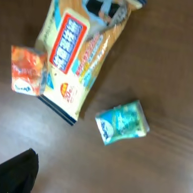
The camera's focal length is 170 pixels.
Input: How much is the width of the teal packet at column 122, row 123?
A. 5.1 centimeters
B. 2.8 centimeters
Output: A
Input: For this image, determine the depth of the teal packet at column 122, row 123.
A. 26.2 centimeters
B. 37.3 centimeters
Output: A
